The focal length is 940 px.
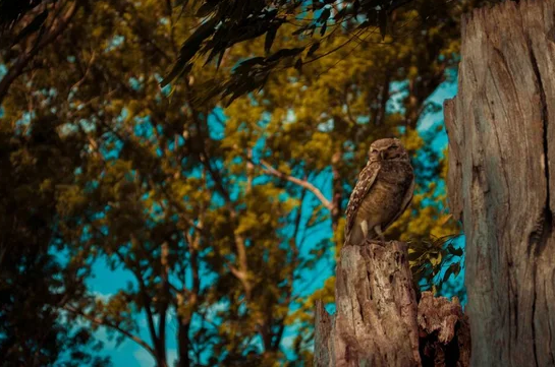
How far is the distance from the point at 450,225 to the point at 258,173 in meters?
5.61

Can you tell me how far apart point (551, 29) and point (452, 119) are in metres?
0.76

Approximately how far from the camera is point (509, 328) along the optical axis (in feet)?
15.6

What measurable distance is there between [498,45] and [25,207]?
1709cm

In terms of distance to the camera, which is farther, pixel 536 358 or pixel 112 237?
pixel 112 237

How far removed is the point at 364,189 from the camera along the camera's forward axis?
6845mm

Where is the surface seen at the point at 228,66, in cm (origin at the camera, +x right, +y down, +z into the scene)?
(-114, -274, 2190)

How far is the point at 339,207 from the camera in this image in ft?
64.6

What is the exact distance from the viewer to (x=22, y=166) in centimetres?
2208

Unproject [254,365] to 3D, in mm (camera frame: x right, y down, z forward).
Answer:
(-480, 3735, 19155)

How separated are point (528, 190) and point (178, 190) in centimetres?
1632

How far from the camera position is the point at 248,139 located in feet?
64.4

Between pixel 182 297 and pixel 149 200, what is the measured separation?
2432 mm

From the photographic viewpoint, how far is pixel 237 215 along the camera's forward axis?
66.6 feet

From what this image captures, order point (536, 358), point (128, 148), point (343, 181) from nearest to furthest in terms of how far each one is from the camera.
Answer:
point (536, 358) < point (343, 181) < point (128, 148)

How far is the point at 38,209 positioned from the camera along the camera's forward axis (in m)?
21.2

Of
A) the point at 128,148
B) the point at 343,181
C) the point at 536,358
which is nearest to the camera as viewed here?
the point at 536,358

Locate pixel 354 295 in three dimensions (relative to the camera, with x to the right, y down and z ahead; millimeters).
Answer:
(445, 644, 5377)

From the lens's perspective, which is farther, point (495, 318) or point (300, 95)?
point (300, 95)

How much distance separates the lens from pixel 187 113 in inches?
871

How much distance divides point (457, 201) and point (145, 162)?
17274 mm

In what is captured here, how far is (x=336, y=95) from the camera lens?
18996 millimetres

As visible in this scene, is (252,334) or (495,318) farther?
(252,334)
